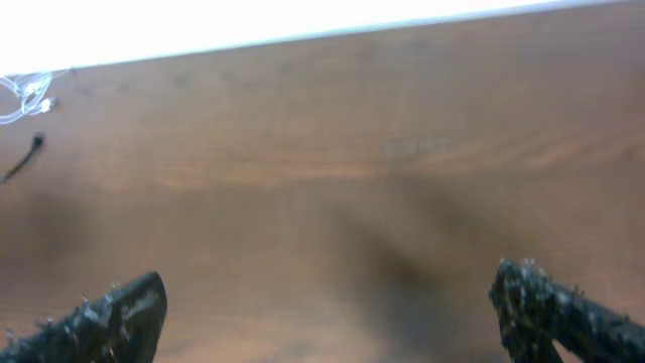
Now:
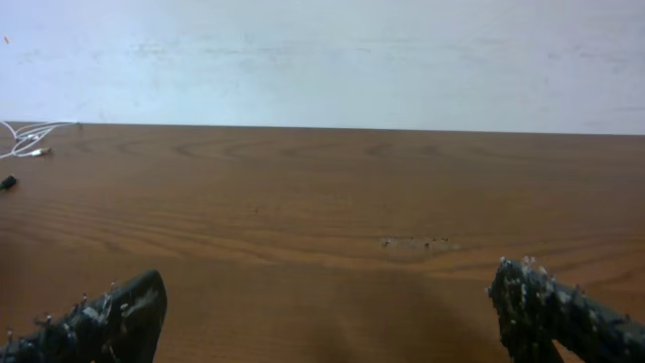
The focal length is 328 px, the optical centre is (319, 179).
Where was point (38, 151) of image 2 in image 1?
[47, 107]
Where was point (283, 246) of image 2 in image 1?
[294, 163]
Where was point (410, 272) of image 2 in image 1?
[404, 171]
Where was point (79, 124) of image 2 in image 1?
[72, 70]
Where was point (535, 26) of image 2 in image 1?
out of view
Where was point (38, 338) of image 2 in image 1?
on the gripper
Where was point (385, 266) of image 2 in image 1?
[382, 168]
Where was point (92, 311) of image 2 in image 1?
on the gripper
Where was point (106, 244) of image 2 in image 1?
[145, 183]
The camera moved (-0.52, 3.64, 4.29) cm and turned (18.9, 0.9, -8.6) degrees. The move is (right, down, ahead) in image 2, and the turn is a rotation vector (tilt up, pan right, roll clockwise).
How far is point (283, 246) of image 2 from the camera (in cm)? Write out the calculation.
Same point in image 1: (294, 163)
Lens distortion: small
Without the rotation = (294, 163) rotated by (-18.9, -0.9, 8.6) degrees = (282, 269)
Shift in y = 269 - 246 = 23 px
Pixels from centre = 269 - 179 = 90 px
Depth = (focal length · move down - pixels from centre · move ahead) / shift = (328 · 3.64 - 90 · 4.29) / 23 = (1193.92 - 386.1) / 23 = 807.82 / 23 = 35.1 cm
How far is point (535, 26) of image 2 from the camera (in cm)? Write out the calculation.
Same point in image 1: out of view, so can't triangulate
Depth ≈ 49.2 cm
